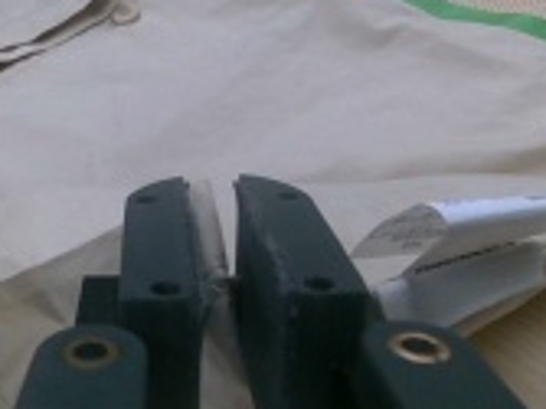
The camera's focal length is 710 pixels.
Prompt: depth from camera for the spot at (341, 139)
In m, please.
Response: 0.205

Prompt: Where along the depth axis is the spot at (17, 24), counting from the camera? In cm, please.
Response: 25.8

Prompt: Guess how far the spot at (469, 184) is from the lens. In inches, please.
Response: 7.4

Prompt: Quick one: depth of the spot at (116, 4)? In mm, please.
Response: 262

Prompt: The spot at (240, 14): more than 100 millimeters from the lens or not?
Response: yes

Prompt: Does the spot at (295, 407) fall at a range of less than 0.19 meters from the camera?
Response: yes

